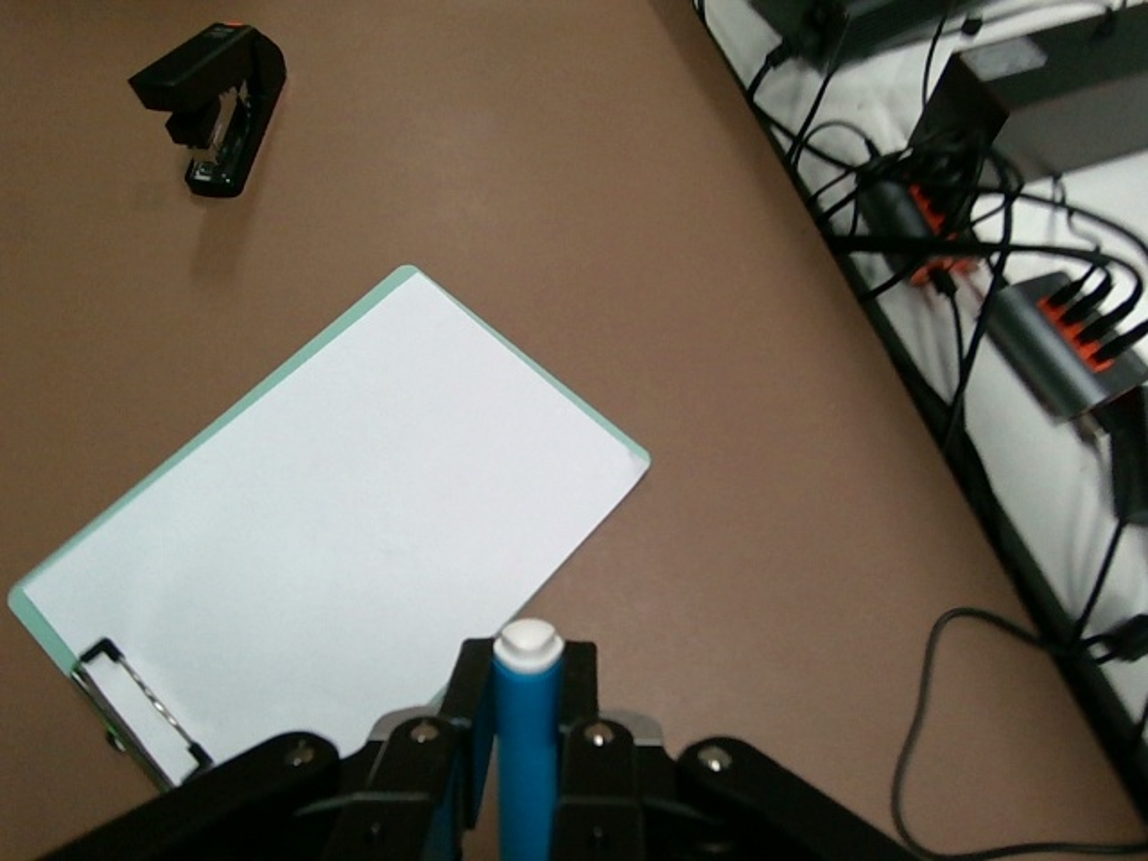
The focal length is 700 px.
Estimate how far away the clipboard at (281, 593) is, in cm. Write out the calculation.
Real size ≈ 30.9 cm
Edges: (111, 734), (548, 373)
Size in pixels = √((548 − 111)² + (734 − 373)²) = 567 px
Depth = focal length × real size ÷ size in pixels = 700 × 30.9 ÷ 567 = 38.1 cm
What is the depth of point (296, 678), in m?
0.37
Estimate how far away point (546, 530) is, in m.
0.41
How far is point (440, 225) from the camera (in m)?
0.50
